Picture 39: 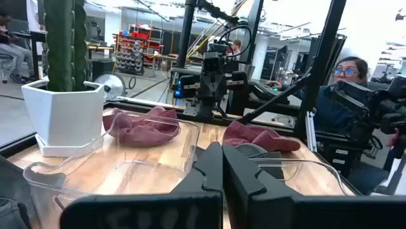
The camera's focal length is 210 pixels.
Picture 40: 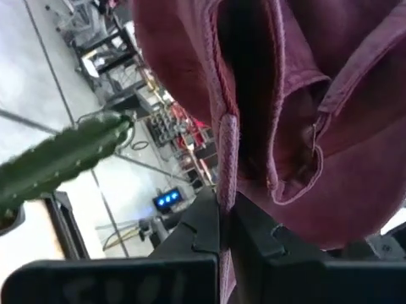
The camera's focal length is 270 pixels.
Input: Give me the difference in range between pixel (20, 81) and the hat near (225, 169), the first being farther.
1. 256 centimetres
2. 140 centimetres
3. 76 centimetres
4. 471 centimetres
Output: 1
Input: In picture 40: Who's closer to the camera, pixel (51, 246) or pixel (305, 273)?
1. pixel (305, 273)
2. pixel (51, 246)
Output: 1
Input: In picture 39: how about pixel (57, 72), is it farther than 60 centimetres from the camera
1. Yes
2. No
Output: 2
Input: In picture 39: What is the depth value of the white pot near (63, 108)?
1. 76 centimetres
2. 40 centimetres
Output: 2
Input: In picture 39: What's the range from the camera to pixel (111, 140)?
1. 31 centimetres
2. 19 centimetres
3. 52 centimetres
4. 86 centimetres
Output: 3
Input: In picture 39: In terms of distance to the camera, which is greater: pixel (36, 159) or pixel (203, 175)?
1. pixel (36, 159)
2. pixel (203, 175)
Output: 1
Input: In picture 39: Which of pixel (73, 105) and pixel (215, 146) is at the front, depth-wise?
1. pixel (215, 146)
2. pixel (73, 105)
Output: 1
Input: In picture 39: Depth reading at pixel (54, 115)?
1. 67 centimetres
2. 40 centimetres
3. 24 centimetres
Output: 2
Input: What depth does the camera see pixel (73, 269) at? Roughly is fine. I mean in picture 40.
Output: 4 centimetres
